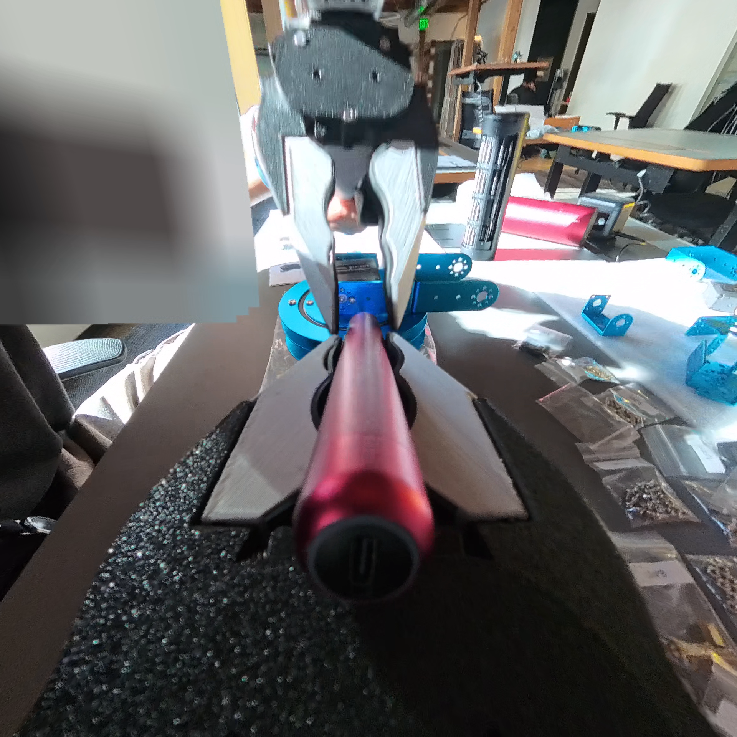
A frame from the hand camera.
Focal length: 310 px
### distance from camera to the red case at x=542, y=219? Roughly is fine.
The estimated depth of the red case at x=542, y=219 from the camera is 517 millimetres.

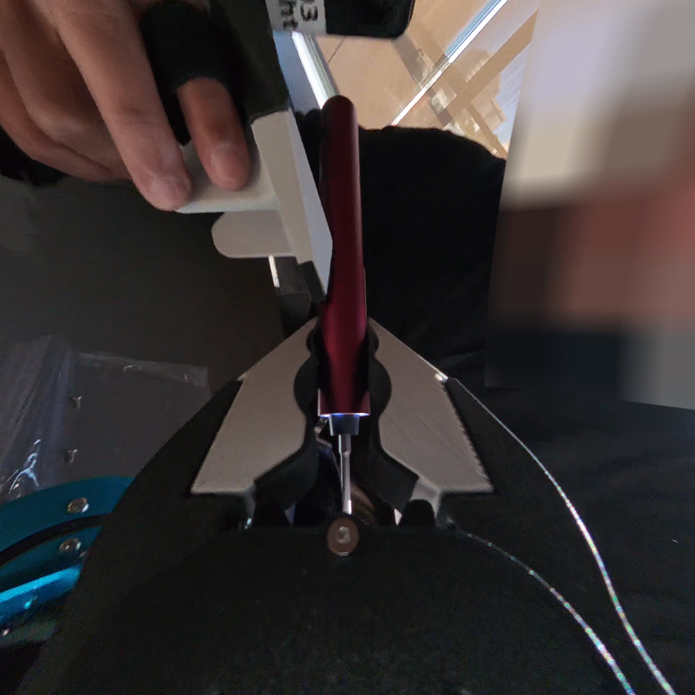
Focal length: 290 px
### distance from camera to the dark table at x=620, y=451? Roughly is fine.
The estimated depth of the dark table at x=620, y=451 from the camera is 274 millimetres.

